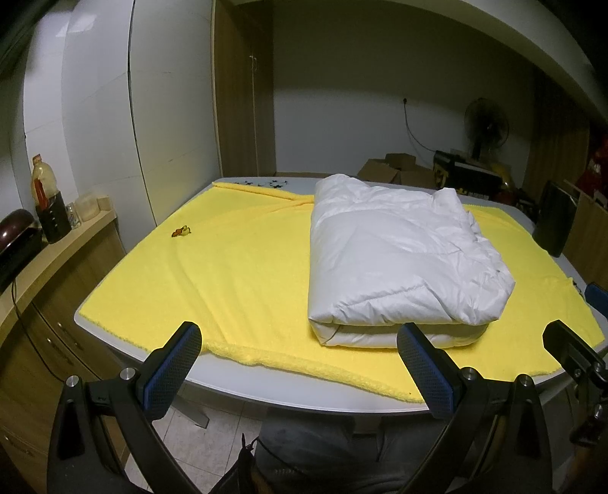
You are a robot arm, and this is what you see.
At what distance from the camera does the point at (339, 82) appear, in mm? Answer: 1485 mm
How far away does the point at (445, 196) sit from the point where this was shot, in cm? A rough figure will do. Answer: 34 cm
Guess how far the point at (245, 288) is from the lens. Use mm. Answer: 367 mm
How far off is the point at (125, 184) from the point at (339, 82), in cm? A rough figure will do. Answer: 173 cm
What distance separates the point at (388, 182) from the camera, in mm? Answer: 1388 mm
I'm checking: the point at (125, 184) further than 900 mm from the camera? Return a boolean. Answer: False
